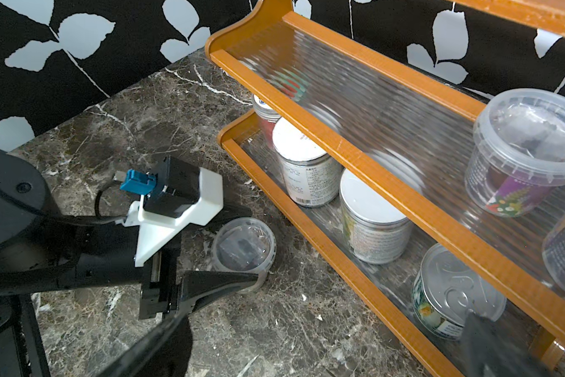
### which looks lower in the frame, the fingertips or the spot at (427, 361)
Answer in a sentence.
The spot at (427, 361) is lower in the frame.

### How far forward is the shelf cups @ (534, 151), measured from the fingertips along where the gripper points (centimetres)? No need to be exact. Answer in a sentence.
The approach depth from the fingertips to the shelf cups @ (534, 151) is about 10 cm.

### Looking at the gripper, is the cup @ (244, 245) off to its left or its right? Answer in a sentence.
To line up with the cup @ (244, 245), the gripper must shift left.

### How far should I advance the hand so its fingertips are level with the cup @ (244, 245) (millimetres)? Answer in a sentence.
Only counting the approach direction, the cup @ (244, 245) is forward of the fingertip plane by 196 mm.

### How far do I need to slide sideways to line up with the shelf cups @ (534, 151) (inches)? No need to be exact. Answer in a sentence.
Compared with the fingertips, the shelf cups @ (534, 151) sits off to the side by 5 in to the right.

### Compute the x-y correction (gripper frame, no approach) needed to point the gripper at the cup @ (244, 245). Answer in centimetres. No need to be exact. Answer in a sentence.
To line the gripper up with the cup @ (244, 245) in its own frame, it should move 9 cm to the left and 14 cm down.

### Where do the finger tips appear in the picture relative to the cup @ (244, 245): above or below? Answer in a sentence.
The finger tips appear below the cup @ (244, 245) in the picture.

